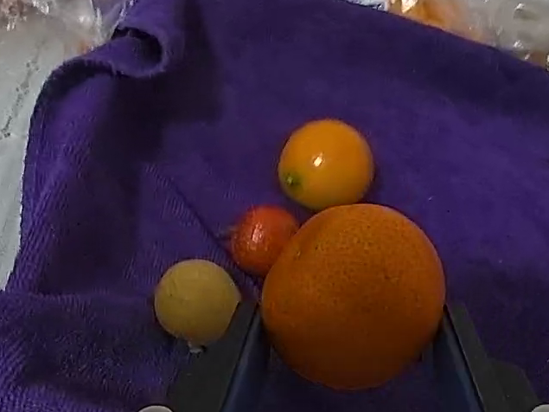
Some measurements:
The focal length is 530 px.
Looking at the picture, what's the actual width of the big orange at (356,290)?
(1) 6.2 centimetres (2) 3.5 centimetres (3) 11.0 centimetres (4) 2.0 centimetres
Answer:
2
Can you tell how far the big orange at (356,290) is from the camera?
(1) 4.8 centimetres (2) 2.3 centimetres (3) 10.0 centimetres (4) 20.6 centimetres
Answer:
3
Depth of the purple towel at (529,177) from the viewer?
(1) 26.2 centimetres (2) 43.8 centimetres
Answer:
1
